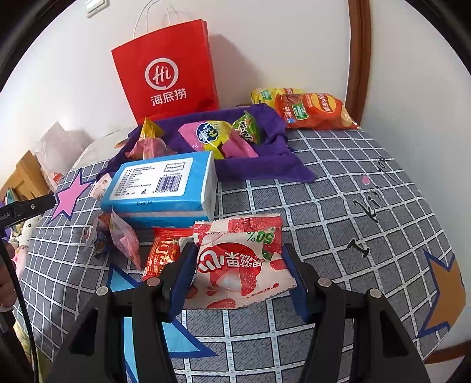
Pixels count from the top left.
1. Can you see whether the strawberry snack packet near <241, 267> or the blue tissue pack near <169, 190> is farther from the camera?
the blue tissue pack
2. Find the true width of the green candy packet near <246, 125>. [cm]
3.7cm
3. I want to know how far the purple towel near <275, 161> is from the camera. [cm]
24.8cm
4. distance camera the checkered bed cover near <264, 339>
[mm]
130mm
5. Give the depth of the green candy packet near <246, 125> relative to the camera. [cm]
30.8cm
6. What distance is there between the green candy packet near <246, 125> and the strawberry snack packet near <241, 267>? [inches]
10.8in
